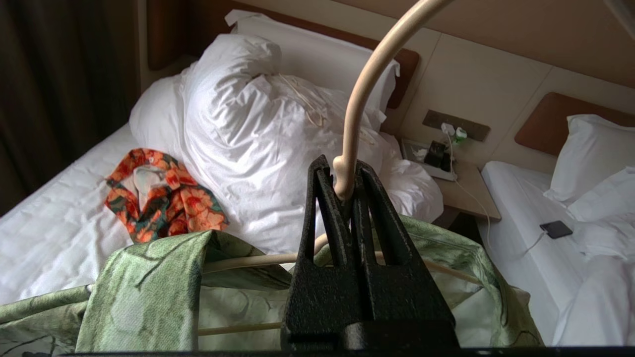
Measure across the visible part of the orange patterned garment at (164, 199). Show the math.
Actual size ~ 21.9 cm
Endpoints: (127, 228), (192, 178)
Apparent size = sqrt((192 - 127)**2 + (228 - 178)**2) = 82 px
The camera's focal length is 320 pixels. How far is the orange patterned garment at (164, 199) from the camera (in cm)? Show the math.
Distance from the camera = focal length * actual size / apparent size = 320 * 21.9 / 82 = 85.5 cm
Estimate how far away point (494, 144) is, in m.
1.683
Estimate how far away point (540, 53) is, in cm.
141.2
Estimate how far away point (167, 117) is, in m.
1.053
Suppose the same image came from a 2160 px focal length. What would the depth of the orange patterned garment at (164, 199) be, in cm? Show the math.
Distance from the camera = focal length * actual size / apparent size = 2160 * 21.9 / 82 = 576.9 cm
